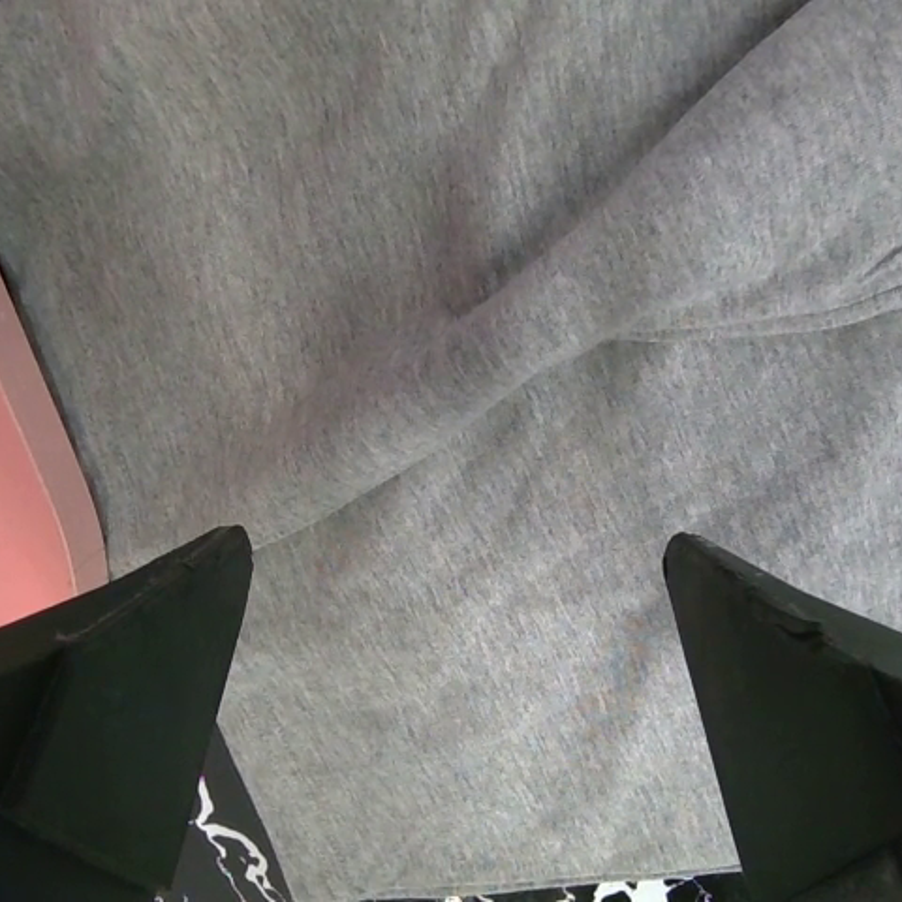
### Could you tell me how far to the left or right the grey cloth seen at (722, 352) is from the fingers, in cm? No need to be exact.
right: 7

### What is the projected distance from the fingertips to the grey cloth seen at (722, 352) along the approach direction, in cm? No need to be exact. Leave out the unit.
6

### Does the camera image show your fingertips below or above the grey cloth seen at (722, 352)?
below

